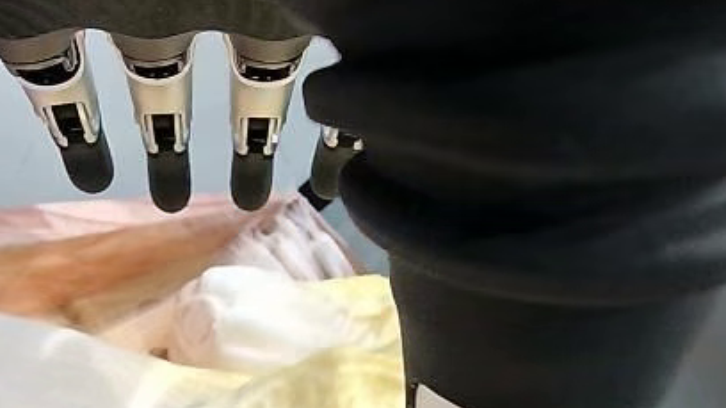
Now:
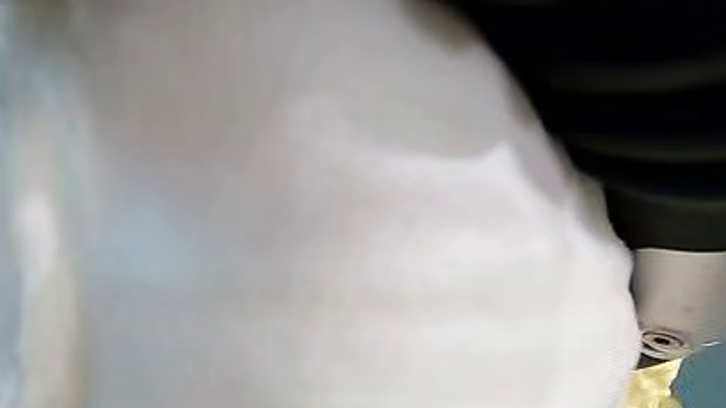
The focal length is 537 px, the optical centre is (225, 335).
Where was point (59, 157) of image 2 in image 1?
out of view
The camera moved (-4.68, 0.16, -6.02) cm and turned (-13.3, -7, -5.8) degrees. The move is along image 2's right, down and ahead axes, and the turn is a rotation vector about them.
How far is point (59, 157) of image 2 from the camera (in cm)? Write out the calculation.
In image 1: out of view, so can't triangulate
Estimated depth ≈ 6.0 cm
